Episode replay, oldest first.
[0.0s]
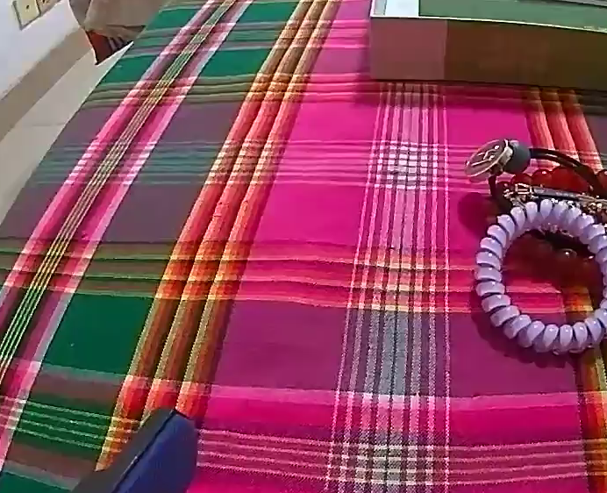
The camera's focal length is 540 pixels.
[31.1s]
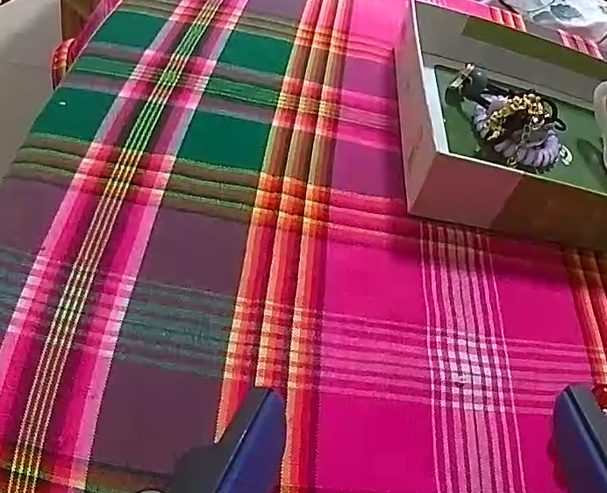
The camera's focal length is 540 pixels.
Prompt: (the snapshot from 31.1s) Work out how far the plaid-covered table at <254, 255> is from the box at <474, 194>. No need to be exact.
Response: 92 millimetres

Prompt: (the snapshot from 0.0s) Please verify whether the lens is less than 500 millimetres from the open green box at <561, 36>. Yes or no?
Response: yes

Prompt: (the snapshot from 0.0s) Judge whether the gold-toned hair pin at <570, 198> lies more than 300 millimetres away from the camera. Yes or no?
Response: no

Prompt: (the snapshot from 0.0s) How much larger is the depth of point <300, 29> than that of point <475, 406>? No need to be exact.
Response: 184 millimetres

